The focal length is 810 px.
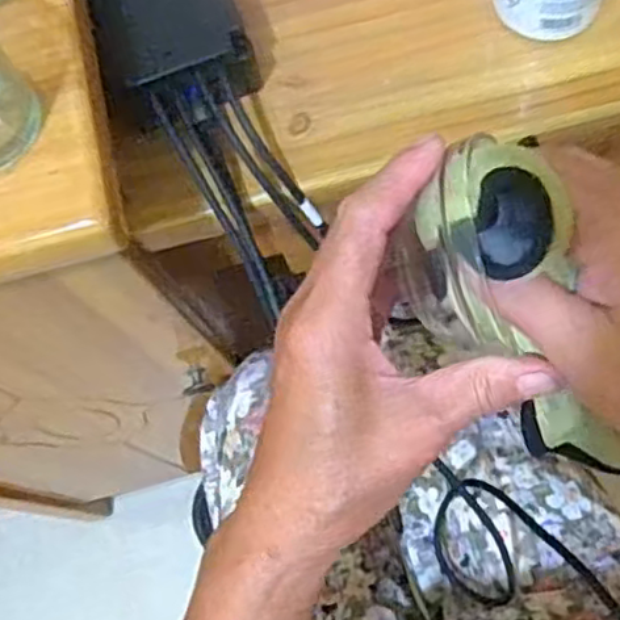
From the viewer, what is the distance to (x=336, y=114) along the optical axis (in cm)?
44.8

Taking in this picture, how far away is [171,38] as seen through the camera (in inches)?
17.22

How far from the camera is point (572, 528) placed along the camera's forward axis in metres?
0.510

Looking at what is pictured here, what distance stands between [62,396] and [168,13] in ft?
0.966

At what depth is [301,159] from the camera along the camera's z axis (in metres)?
0.439

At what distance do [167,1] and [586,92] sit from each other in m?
0.226

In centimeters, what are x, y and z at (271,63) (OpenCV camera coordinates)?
(-2.0, -13.7, 46.2)

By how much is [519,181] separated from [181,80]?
0.763 ft

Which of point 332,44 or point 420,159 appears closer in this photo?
point 420,159

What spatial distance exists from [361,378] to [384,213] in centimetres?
5.7

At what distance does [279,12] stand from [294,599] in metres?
0.326

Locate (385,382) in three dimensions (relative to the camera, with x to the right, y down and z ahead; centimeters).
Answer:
(2.8, 2.6, 28.8)

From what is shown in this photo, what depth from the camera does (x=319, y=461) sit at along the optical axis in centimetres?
28.4

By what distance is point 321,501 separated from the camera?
0.935 feet

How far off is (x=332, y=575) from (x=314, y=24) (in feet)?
1.130

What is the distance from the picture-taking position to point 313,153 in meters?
0.440

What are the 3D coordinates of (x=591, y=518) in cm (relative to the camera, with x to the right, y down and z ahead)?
(18.7, 13.8, 51.7)

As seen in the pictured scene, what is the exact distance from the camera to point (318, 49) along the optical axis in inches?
18.27

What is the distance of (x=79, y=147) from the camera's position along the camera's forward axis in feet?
1.133
